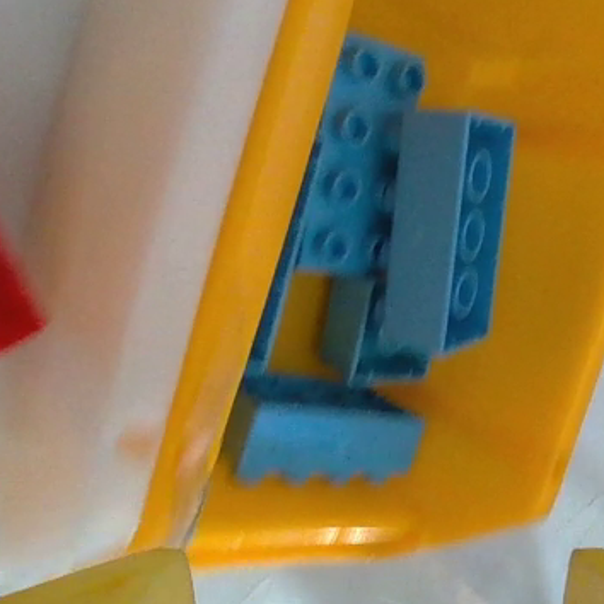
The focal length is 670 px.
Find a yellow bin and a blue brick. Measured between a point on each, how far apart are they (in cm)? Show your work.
Yellow bin: at (541, 24), depth ≈ 17.7 cm
Blue brick: at (454, 152), depth ≈ 17.2 cm
Gap in the image plane ≈ 4.3 cm
Depth gap = 17.7 - 17.2 = 0.5 cm
Straight-line distance = √(gap in the image plane² + depth gap²) = √(4.3² + 0.5²) = 4.3 cm
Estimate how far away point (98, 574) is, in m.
0.081
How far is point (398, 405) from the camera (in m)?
0.221
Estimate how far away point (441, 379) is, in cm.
21.7
